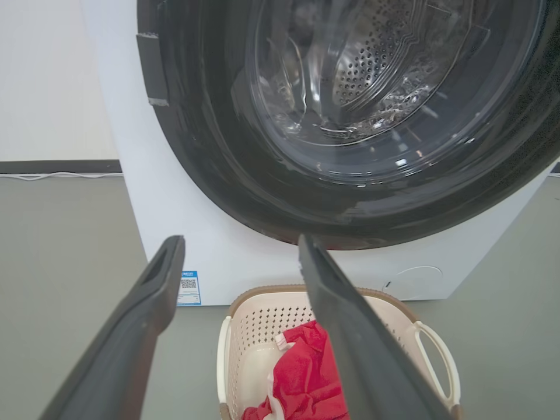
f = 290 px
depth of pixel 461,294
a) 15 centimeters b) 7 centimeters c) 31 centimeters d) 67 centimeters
d
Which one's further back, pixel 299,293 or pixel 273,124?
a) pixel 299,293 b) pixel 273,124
a
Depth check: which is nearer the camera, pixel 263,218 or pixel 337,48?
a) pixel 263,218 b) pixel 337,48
b
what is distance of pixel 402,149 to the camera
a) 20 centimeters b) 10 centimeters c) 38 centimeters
c
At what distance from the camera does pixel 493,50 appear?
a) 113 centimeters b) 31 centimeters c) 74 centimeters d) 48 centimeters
b
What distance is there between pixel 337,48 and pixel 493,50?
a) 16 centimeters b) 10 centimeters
a
